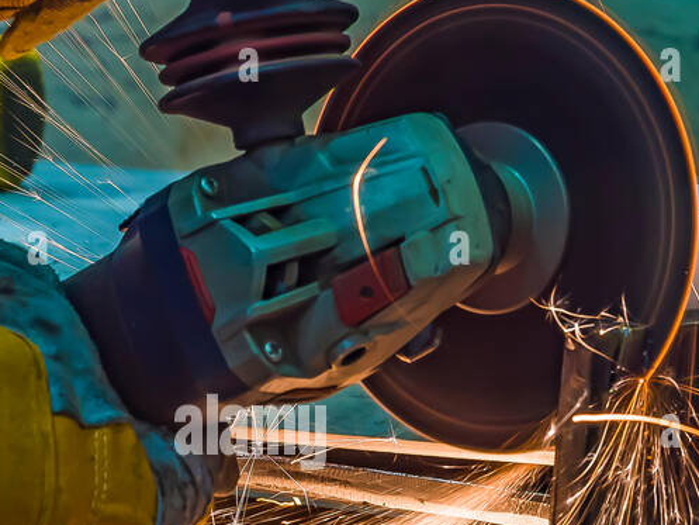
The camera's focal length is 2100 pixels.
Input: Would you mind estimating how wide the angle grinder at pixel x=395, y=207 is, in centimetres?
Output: 21.4 cm
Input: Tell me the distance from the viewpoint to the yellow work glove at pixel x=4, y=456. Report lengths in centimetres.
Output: 88.2 cm
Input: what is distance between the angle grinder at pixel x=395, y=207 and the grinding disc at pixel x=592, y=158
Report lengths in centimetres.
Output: 17.0 cm
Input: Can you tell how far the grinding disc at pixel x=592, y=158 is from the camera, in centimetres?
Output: 108.9 cm
